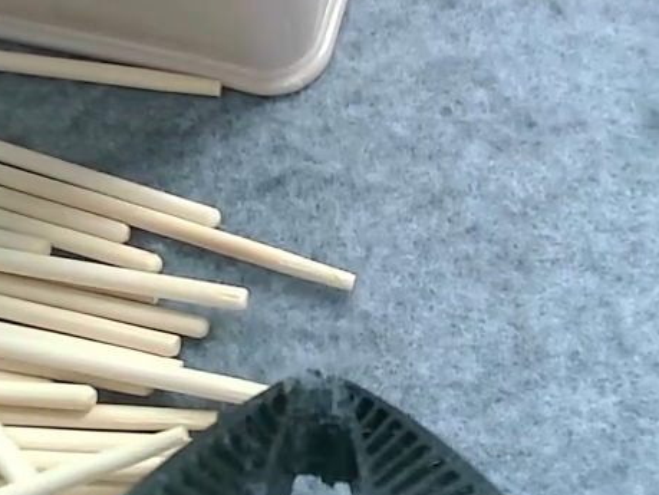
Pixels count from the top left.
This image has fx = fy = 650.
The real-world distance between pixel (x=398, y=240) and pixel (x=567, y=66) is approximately 77mm.
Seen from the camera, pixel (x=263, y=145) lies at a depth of 183mm.
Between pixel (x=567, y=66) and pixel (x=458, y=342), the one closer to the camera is pixel (x=458, y=342).
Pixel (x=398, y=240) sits 172mm from the camera.
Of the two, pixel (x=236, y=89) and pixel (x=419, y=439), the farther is pixel (x=236, y=89).
